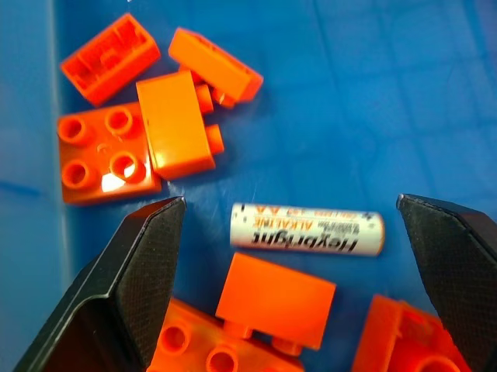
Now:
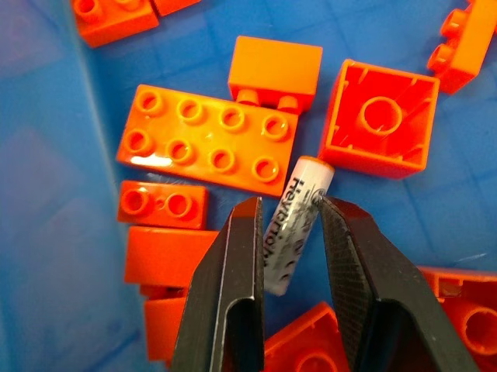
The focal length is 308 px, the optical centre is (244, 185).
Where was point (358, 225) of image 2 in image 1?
on the gripper
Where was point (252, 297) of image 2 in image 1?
on the gripper
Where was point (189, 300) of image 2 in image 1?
on the gripper
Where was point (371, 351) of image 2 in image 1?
on the gripper
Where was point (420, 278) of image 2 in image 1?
on the gripper
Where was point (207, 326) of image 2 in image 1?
on the gripper
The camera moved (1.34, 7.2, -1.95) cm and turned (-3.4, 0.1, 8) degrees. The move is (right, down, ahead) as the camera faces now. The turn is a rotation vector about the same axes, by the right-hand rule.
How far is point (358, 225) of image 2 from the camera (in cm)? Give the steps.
Same point in image 1: it moves with the camera, so can't triangulate
Estimated depth ≈ 7.5 cm
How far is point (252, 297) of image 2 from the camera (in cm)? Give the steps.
Same point in image 1: it moves with the camera, so can't triangulate
Estimated depth ≈ 5.8 cm
